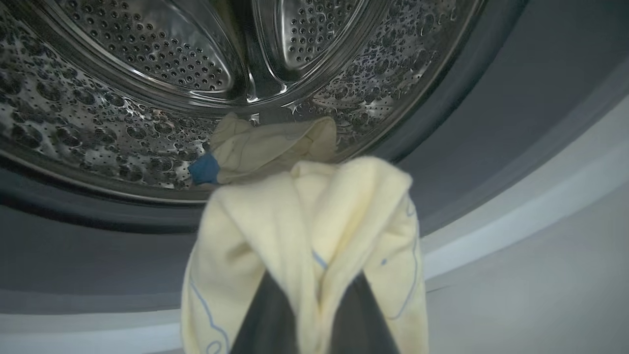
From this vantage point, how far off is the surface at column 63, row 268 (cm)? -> approx. 13.4 cm
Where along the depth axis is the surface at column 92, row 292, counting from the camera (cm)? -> approx. 13.9 cm
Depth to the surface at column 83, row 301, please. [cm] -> approx. 13.5 cm
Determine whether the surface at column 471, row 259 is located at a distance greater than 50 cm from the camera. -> nope
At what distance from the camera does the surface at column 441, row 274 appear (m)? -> approx. 0.215 m
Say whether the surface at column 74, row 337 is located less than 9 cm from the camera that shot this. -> nope
